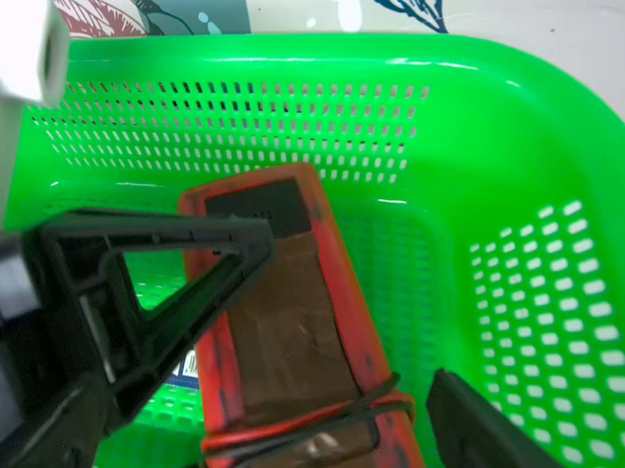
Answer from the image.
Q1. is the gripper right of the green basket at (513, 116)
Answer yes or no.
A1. No.

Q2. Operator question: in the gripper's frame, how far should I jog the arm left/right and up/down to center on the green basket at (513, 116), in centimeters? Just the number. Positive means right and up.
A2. 11.7, 4.7

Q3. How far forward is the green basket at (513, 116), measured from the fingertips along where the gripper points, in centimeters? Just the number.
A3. 9.8

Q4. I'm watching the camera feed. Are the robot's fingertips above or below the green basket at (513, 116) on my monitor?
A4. Below.

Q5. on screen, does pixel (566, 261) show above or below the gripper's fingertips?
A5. Above.

